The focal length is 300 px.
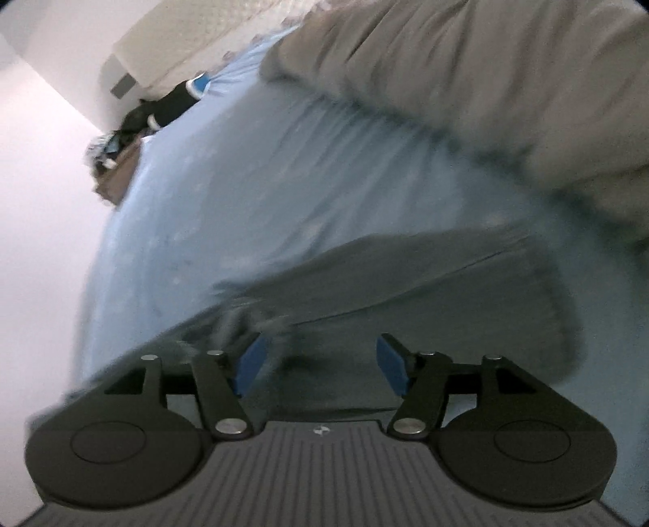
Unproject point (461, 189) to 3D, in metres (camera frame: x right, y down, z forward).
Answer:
(0.161, -0.099, 0.332)

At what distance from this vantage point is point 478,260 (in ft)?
0.925

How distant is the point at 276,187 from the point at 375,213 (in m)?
0.200

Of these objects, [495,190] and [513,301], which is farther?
[495,190]

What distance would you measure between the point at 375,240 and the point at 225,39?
1.275 metres

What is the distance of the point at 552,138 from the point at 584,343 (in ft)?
0.617

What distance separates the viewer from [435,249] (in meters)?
0.307

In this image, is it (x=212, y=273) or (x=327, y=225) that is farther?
(x=212, y=273)

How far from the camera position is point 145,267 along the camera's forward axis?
24.07 inches

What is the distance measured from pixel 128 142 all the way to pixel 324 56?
1.207 meters

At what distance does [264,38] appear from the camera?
3.355ft

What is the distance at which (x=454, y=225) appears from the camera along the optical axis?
1.045 feet

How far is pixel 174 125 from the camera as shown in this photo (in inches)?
40.12

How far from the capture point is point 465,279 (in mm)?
285

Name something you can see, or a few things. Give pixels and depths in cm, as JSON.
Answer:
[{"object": "sheet", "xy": [244, 182], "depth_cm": 55.0}, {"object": "grey duvet", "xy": [487, 82], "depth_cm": 22.2}]

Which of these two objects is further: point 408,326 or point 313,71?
point 313,71

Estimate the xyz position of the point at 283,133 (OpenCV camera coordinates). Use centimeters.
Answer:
(-8.8, -27.8, 56.5)

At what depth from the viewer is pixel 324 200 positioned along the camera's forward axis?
0.428m
